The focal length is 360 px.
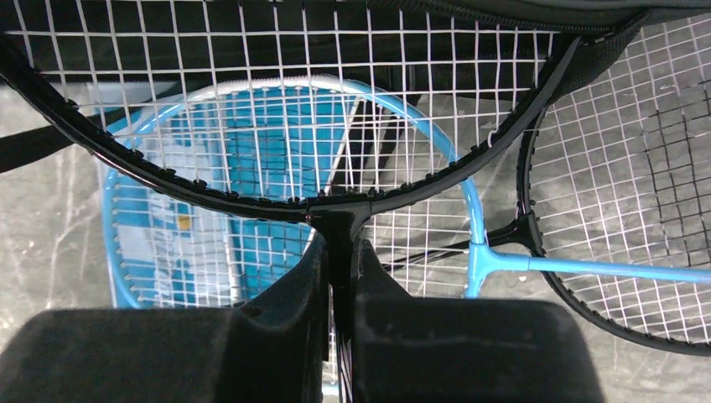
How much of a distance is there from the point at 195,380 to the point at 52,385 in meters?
0.012

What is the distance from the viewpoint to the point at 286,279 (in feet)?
0.327

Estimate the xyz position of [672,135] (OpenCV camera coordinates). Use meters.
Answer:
(0.164, -0.034, 0.190)

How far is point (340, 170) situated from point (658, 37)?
179 millimetres

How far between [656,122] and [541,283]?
109 mm

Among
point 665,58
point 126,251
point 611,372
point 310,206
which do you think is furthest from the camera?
point 126,251

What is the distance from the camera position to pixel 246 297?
0.834 ft

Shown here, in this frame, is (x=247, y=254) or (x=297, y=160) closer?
(x=297, y=160)

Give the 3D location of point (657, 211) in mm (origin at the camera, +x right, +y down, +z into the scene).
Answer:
(164, 6, 200)

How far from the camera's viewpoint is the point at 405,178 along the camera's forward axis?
0.224m

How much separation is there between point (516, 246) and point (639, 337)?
85 mm

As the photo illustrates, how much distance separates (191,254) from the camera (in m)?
0.262

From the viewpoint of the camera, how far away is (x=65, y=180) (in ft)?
0.965

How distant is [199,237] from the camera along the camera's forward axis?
25.7 cm

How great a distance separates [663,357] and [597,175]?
120 mm

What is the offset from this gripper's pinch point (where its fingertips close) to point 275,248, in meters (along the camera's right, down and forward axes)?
(-0.053, 0.015, 0.097)

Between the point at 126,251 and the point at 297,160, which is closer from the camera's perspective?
the point at 297,160

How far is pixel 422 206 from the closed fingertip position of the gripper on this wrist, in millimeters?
91

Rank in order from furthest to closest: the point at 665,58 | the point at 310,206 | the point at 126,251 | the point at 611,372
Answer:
the point at 126,251, the point at 611,372, the point at 665,58, the point at 310,206

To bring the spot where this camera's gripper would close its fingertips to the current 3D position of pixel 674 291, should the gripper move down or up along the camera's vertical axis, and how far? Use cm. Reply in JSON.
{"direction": "down", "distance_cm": 3.4}

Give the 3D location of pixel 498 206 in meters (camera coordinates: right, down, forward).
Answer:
(0.083, 0.004, 0.220)

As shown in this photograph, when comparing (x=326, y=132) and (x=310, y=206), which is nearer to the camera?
(x=310, y=206)

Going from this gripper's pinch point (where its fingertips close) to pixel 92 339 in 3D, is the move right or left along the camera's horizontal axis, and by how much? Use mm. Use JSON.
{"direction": "left", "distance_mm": 18}

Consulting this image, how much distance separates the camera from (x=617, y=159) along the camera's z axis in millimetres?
199

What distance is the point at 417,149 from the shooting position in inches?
8.67

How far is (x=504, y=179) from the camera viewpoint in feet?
0.708

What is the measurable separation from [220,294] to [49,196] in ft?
0.589
